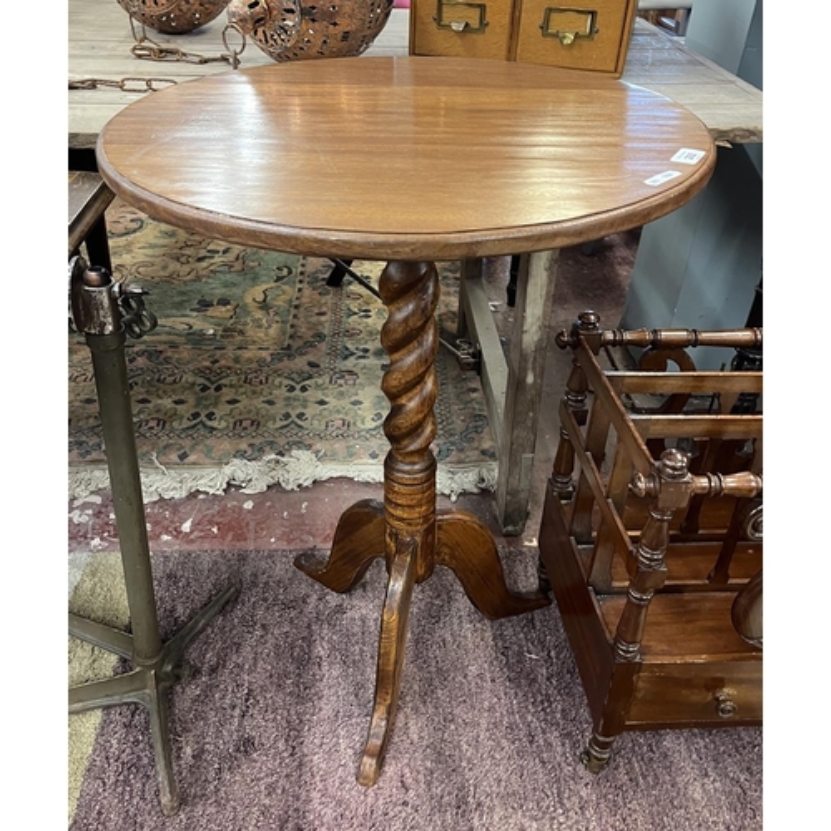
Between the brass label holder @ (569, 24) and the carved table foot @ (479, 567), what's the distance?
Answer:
72.9 centimetres
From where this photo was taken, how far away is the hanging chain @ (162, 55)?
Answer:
178.4 centimetres
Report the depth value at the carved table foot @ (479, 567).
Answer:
163.5 centimetres
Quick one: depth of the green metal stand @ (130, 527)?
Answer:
146.1 centimetres
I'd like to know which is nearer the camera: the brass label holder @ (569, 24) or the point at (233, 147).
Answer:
the point at (233, 147)
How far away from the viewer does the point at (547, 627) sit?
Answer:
169.7 centimetres
